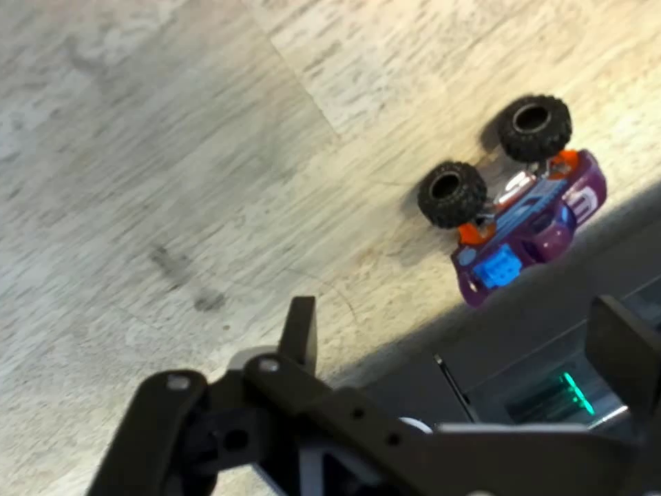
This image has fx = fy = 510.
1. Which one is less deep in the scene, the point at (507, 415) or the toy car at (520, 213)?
the toy car at (520, 213)
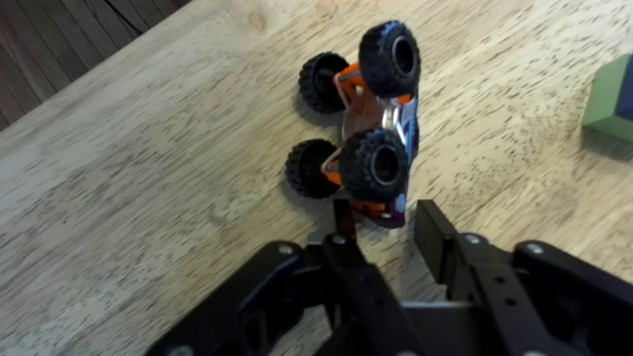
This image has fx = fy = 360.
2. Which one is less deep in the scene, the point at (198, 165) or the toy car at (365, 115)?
the toy car at (365, 115)
